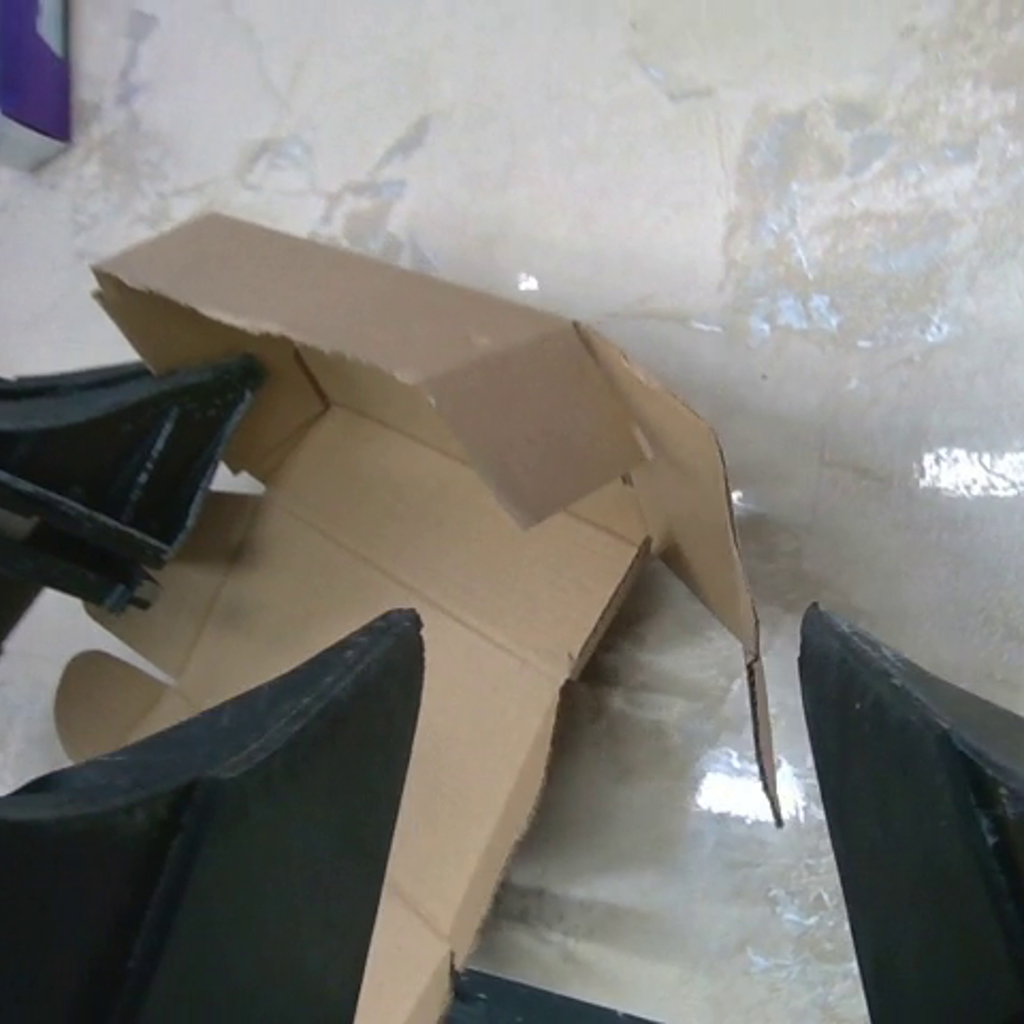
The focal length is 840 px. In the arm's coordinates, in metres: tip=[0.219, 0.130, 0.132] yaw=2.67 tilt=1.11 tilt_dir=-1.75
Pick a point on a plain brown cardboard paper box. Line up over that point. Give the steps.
Plain brown cardboard paper box: at (481, 453)
Spot straight below the gripper: (812, 637)
Gap right in the image: about -0.047 m
Gap up in the image: about 0.041 m
Image right, in the arm's axes = (cos(yaw), sin(yaw)) = (cos(2.67), sin(2.67)) = (-0.891, 0.454)
Image up, in the arm's axes = (-sin(yaw), cos(yaw)) = (-0.454, -0.891)
Move = gap right * image right + gap up * image up = -0.047 * (-0.891, 0.454) + 0.041 * (-0.454, -0.891) = (0.023, -0.058) m
Target = tip + move = (0.219, 0.130) + (0.023, -0.058) = (0.242, 0.072) m
Distance to move = sqrt(0.023^2 + (-0.058)^2) = 0.062 m
Lined up before moving (within 0.02 m)? 0.062 >= 0.02, so no
